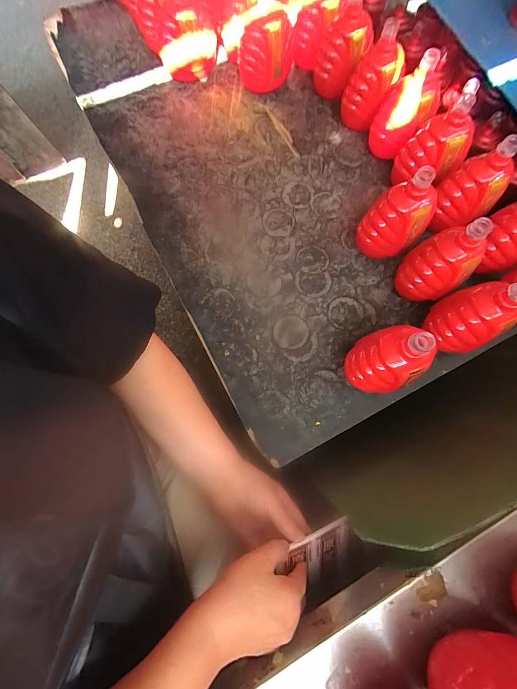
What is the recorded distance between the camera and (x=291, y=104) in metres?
0.680

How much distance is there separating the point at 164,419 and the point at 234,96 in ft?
2.478

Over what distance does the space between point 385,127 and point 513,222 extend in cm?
29.6

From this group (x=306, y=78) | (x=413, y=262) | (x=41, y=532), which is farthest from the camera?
(x=306, y=78)

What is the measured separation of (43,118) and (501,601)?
2.028 metres

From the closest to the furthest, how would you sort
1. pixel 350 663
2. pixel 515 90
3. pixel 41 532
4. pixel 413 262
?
pixel 41 532, pixel 350 663, pixel 413 262, pixel 515 90

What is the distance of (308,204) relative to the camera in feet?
2.015

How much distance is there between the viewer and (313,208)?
2.004ft

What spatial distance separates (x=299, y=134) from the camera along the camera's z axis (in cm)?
65.4

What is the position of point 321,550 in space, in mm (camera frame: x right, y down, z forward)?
(79, 260, 368)

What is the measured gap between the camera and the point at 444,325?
0.453 m

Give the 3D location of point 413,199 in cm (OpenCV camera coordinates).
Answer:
(23.8, -22.3, 44.8)

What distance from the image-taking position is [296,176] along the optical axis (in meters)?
0.639

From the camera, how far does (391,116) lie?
0.546 meters

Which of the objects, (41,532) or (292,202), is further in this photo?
(292,202)

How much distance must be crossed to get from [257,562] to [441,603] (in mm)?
180

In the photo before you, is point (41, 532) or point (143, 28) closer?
point (41, 532)

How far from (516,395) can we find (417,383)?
0.275 metres

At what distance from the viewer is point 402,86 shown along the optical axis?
1.685 feet

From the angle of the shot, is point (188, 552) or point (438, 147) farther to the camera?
point (438, 147)

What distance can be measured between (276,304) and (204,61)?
1.957 feet

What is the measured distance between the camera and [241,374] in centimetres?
51.9

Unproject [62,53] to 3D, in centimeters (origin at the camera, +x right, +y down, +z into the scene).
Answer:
(-48.0, -71.1, 71.4)
